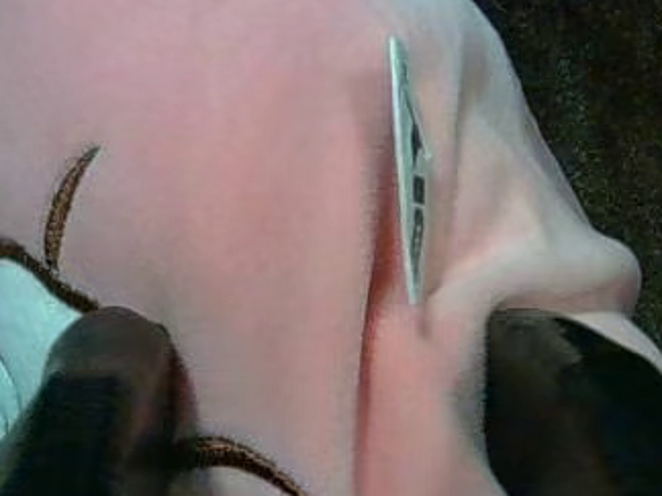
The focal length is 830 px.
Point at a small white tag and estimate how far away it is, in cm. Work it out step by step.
Pixel: (409, 139)
Endpoints: (406, 50), (422, 276)
Span in pixels = √((422 - 406)² + (276 - 50)²) = 227 px
Actual span ≈ 2.7 cm
Distance from the camera = focal length × actual span / span in pixels = 830 × 2.7 / 227 = 9.9 cm
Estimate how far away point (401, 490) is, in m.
0.082
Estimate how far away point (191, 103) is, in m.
0.103
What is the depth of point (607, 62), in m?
0.136
